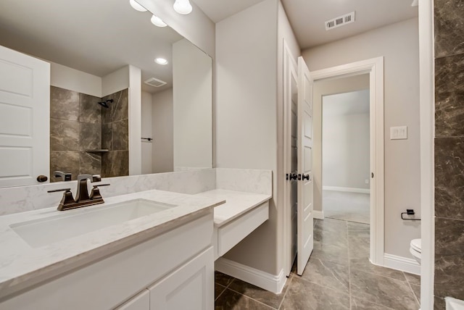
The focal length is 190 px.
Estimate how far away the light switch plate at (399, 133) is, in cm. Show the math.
Edges: (389, 133), (407, 133)
True size: about 17.1 cm
Size in pixels = 407 - 389 = 18 px
Distance from the camera = focal length * true size / size in pixels = 190 * 17.1 / 18 = 180.5 cm
